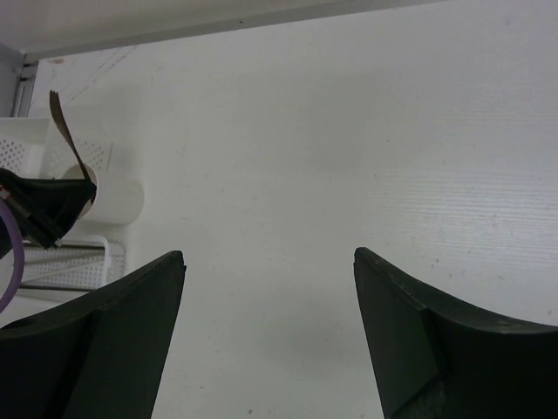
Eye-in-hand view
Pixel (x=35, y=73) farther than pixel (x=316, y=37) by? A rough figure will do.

0.24 metres.

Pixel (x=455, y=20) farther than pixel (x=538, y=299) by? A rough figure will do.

0.06 metres.

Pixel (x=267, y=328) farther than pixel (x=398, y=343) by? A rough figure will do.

0.31 metres.

